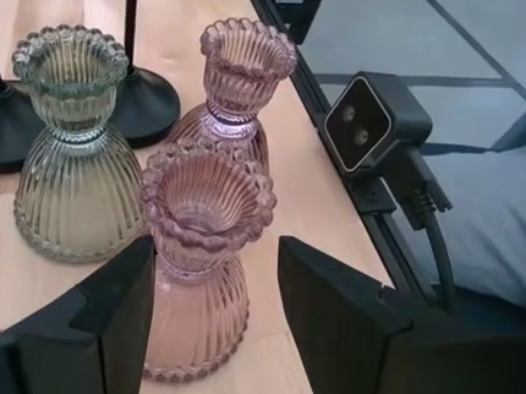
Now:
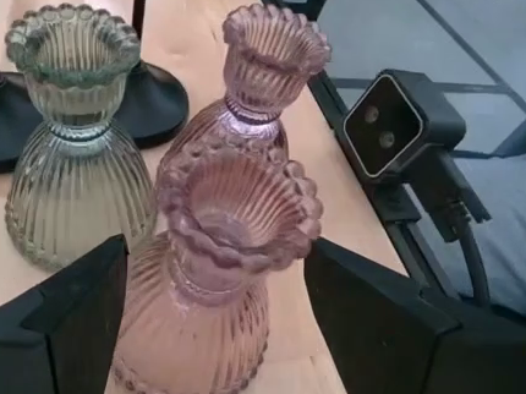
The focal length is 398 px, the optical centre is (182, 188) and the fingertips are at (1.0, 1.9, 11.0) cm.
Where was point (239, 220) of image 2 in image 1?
[211, 210]
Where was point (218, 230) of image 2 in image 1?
[192, 219]
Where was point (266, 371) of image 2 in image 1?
[245, 347]
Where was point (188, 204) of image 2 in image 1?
[163, 197]
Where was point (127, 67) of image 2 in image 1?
[116, 81]
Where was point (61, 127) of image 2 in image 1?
[61, 132]
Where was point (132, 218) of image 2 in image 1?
[127, 211]
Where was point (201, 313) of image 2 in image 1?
[180, 291]
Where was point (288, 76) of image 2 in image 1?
[256, 83]
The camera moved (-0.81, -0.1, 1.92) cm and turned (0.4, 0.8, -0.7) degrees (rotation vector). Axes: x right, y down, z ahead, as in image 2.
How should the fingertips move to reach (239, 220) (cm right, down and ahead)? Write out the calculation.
Same point in image 1: (211, 210)
Lens distortion: small
With the camera's turn undone = (211, 210) rotated by (-0.4, -0.8, 0.7) degrees = (205, 213)
Disparity in x = 205 - 239 = -34 px
Pixels from centre = 205 - 182 = 23 px
Depth = (focal length * move right - pixels from centre * move ahead) / disparity = (398 * (-0.81) - 23 * 1.92) / (-34) = (-322.38 - 44.16) / (-34) = -366.54 / (-34) = 10.8 cm
Right of the camera = (x - centre x) * depth / focal length = (239 - 182) * 10.8 / 398 = 1.5 cm
Down from the camera = (y - centre y) * depth / focal length = (220 - 188) * 10.8 / 398 = 0.9 cm
Offset = (right, down, depth) - fingertips = (1.5, 0.9, 10.8) - (1.0, 1.9, 11.0) = (0.5, -1.0, -0.2) cm
If I closed now, would that point be between the fingertips? maybe
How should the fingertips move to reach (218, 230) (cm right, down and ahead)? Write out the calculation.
Same point in image 1: (192, 219)
Lens distortion: small
With the camera's turn undone = (192, 219) rotated by (-0.4, -0.8, 0.7) degrees = (186, 222)
Disparity in x = 186 - 218 = -32 px
Pixels from centre = 186 - 182 = 4 px
Depth = (focal length * move right - pixels from centre * move ahead) / disparity = (398 * (-0.81) - 4 * 1.92) / (-32) = (-322.38 - 7.68) / (-32) = -330.06 / (-32) = 10.3 cm
Right of the camera = (x - centre x) * depth / focal length = (218 - 182) * 10.3 / 398 = 0.9 cm
Down from the camera = (y - centre y) * depth / focal length = (230 - 188) * 10.3 / 398 = 1.1 cm
Offset = (right, down, depth) - fingertips = (0.9, 1.1, 10.3) - (1.0, 1.9, 11.0) = (-0.1, -0.8, -0.7) cm
If I closed now, would that point be between the fingertips? yes
